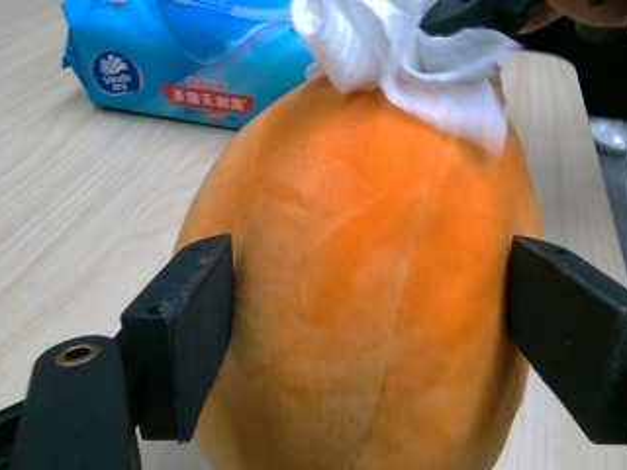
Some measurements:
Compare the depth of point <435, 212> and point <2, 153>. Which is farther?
Point <2, 153>.
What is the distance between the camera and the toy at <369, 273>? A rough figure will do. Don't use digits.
Seventy-seven millimetres.
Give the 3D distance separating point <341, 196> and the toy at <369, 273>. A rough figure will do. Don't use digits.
Fifteen millimetres.
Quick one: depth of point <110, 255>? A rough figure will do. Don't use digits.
Two hundred seventeen millimetres.
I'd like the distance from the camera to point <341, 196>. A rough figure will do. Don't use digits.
Eighty millimetres.
